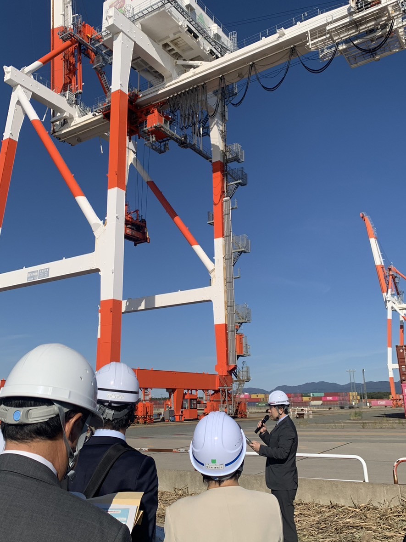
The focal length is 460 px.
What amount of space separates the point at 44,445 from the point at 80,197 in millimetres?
18878

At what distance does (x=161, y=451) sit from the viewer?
764 cm

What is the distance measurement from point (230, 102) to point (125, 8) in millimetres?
6692

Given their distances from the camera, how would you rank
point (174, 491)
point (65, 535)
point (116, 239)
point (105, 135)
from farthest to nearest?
point (105, 135)
point (116, 239)
point (174, 491)
point (65, 535)

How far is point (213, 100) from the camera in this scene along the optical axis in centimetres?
2665

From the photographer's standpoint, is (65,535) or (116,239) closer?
(65,535)

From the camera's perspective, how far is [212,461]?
2.19 m

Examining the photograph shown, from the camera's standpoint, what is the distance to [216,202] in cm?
2644

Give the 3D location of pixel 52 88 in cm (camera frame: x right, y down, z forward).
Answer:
(-859, -1044, 2548)

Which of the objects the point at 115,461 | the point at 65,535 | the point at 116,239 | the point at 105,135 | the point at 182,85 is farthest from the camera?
the point at 105,135

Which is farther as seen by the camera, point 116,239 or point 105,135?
point 105,135

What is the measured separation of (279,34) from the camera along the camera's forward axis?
1819cm

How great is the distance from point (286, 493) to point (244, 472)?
408 centimetres

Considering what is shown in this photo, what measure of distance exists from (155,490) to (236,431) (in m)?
0.55

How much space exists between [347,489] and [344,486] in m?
0.05

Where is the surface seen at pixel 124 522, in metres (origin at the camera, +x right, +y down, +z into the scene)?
(-0.27, 0.86, 1.61)

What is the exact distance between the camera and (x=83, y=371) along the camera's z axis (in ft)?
5.48

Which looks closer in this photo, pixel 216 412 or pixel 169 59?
pixel 216 412

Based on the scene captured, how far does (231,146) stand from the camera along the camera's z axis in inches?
1070

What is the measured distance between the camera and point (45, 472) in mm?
1363

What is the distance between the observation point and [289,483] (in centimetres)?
448

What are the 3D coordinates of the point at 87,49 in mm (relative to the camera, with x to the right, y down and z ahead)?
(-6442, -12305, 24719)

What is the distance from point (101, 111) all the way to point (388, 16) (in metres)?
13.3
